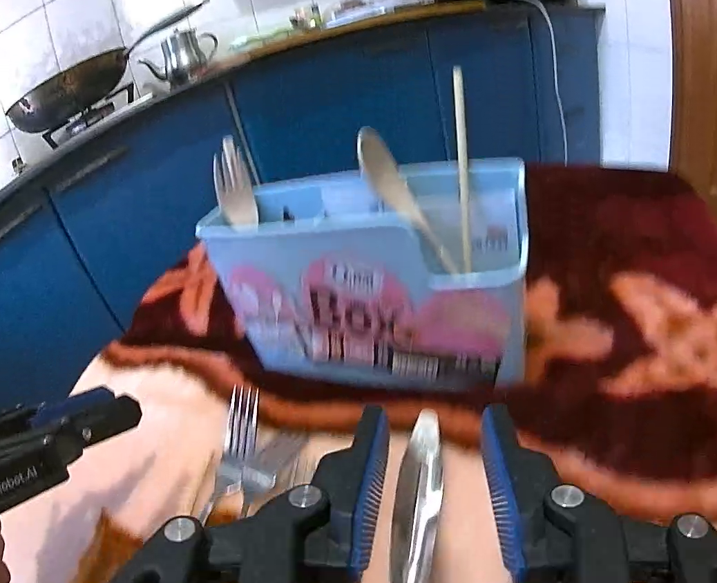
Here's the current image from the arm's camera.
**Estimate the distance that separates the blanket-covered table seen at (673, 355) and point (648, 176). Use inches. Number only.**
10.4

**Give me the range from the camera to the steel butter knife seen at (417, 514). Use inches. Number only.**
7.0

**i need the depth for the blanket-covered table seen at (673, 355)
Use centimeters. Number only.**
21.4

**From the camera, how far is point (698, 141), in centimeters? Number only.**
92.9

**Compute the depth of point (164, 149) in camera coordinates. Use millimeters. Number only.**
677

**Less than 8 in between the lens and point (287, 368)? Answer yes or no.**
No.

